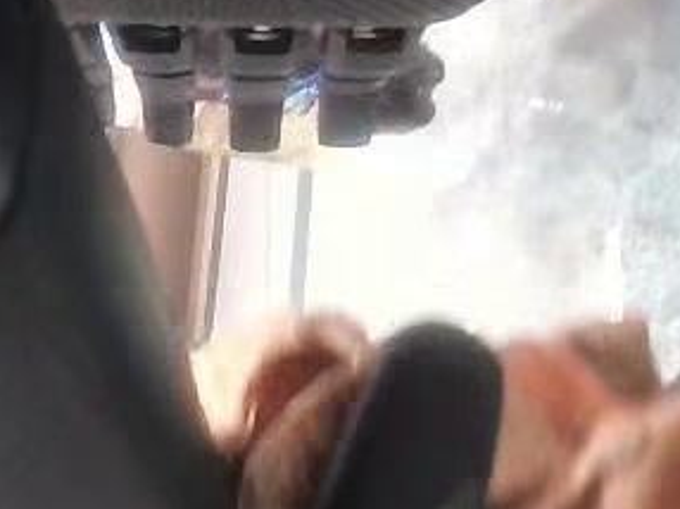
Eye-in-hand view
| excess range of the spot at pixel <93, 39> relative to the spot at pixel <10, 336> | 7 cm. |
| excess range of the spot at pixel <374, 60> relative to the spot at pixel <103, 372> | 6 cm. |
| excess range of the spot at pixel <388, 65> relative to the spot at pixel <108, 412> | 6 cm. |
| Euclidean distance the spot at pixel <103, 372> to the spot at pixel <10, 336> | 1 cm. |
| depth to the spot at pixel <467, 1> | 8 cm. |
